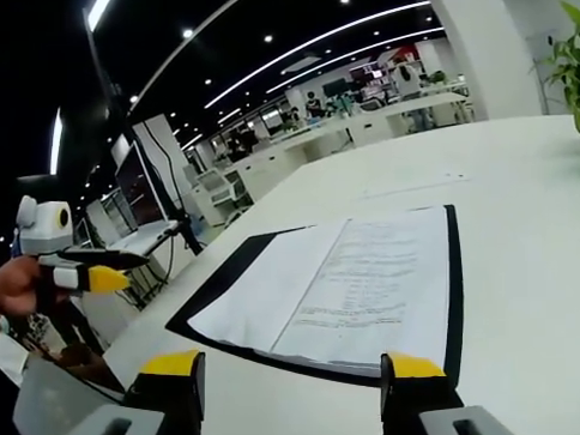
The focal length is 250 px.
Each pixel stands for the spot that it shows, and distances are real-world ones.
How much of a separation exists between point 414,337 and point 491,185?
368mm

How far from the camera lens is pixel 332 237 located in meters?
0.441

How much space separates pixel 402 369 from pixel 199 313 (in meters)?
0.399

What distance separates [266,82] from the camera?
17.890 ft

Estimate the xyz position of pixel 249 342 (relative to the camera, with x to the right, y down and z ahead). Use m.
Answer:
(-0.050, 0.153, 0.283)

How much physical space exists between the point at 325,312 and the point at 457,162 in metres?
0.511

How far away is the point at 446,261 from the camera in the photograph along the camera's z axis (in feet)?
0.853

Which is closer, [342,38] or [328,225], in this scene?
[328,225]

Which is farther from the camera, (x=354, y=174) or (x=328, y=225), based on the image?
(x=354, y=174)

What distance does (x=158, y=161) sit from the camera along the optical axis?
415.1 centimetres

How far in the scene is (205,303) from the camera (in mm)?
441

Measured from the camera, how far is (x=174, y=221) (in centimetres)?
63.2

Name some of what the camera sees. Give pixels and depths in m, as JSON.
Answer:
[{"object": "folder", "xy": [350, 284], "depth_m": 0.305}]

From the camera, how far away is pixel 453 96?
1945 mm

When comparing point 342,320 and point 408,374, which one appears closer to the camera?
point 408,374

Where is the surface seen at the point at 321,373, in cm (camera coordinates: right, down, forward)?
(3.2, 15.2, 21.4)

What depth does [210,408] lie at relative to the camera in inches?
8.52

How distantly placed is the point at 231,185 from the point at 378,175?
2.856 meters
